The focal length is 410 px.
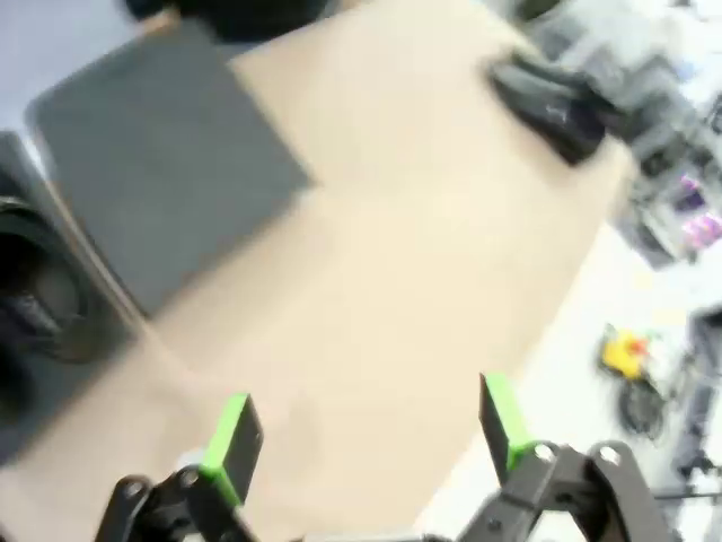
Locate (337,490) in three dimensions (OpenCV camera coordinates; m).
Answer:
(-0.026, 0.218, 0.381)

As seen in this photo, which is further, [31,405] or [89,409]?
[89,409]

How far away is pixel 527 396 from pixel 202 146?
621 mm

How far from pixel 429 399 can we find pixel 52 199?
443 millimetres

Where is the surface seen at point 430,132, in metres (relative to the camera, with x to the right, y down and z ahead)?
(0.099, -0.211, 0.569)

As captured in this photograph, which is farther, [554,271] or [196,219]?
[554,271]

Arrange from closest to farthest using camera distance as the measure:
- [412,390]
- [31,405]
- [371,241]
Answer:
[31,405] < [412,390] < [371,241]

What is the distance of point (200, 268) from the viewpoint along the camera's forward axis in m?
0.348

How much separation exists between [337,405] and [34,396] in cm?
29.7

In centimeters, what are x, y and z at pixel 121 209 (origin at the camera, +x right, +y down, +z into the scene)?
(-21.4, -6.0, 31.6)

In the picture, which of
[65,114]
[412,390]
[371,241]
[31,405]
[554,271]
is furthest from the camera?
[554,271]

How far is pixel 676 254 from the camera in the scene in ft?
7.119

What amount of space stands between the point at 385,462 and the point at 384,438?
2.6cm

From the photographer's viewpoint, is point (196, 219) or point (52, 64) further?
point (52, 64)

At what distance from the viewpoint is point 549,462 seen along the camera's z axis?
0.289 feet

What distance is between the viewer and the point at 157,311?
37.9 centimetres

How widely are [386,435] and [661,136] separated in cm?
232.0

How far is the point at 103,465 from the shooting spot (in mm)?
311

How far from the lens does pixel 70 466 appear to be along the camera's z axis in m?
0.297

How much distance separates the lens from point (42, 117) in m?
0.279

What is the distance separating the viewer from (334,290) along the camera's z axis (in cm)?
44.8

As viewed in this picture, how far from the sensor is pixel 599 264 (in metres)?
0.808

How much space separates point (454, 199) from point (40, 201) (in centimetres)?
49.0
